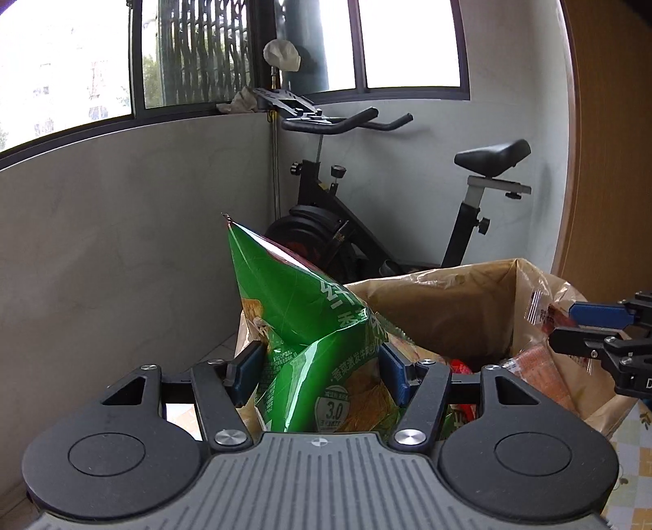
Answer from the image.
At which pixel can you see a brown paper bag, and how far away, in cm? (448, 302), 28 cm
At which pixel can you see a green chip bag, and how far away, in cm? (302, 310), 12 cm
